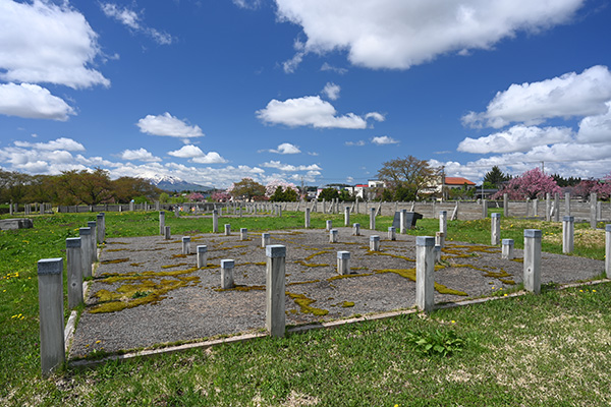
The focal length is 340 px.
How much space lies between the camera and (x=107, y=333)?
462 cm

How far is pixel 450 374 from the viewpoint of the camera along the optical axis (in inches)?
139

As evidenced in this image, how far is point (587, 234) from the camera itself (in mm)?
12891

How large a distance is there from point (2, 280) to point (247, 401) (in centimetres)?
813

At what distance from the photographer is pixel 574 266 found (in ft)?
29.0

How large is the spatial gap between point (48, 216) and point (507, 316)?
1764 inches

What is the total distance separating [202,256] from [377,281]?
4.50 m

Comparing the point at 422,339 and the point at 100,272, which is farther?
the point at 100,272

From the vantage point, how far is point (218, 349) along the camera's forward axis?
407 cm

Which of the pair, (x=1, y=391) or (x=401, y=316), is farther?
(x=401, y=316)

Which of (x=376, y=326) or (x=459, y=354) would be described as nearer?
(x=459, y=354)

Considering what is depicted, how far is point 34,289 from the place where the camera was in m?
7.06

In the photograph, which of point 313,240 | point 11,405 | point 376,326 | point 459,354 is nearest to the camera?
point 11,405

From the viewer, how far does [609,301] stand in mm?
5777

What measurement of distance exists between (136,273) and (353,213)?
3333 cm

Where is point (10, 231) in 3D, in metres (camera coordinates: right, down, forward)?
(-16.55, 1.57, 19.33)

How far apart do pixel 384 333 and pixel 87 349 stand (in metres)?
3.66

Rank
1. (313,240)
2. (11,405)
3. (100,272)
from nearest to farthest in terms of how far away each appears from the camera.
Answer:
(11,405)
(100,272)
(313,240)

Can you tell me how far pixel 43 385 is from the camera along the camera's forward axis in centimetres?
343

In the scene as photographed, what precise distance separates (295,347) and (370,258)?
6063mm

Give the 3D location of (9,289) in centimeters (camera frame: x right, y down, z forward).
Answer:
(-610, 178, 711)

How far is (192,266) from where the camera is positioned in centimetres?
919

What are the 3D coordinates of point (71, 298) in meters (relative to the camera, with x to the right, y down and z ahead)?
(-3.93, 1.60, 5.80)
